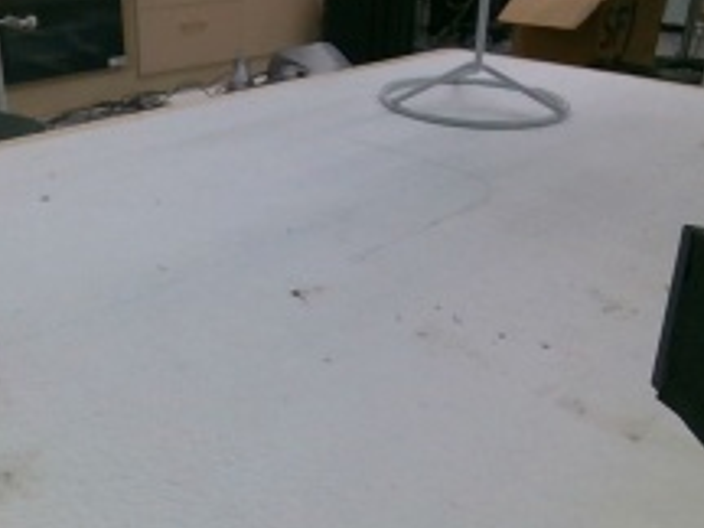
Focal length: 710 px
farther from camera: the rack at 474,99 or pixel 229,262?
The rack at 474,99

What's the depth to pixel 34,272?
Roughly 27.2cm

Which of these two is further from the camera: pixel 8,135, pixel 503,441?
Pixel 8,135

